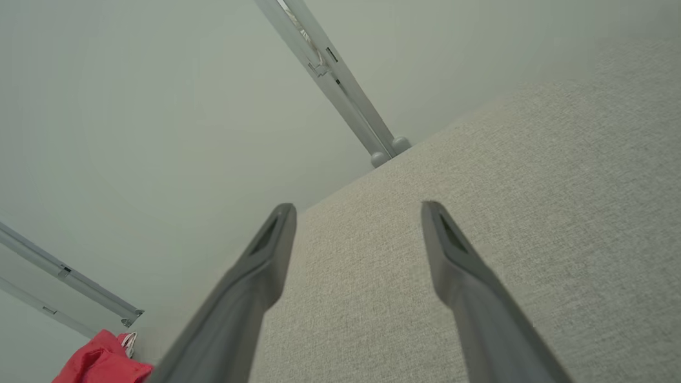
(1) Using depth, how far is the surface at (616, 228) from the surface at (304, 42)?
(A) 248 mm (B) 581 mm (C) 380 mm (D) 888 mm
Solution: (B)
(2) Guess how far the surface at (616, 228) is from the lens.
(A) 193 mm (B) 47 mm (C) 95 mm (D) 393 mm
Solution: (A)
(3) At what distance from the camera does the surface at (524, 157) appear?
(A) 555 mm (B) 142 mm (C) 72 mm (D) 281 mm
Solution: (D)
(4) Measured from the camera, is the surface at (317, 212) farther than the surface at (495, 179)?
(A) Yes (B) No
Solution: (A)
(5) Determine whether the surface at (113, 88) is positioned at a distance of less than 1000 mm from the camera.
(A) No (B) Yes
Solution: (B)
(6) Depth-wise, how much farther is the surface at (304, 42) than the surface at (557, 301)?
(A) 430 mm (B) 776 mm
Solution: (A)
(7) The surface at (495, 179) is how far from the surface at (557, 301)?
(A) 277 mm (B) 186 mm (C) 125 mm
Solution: (C)
